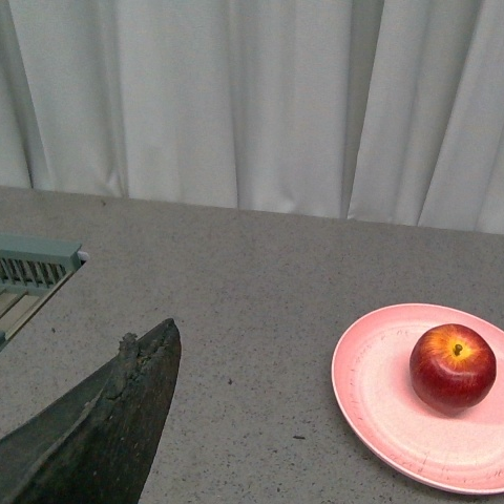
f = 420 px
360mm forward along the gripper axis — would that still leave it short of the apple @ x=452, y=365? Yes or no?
No

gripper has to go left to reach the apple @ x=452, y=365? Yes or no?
No

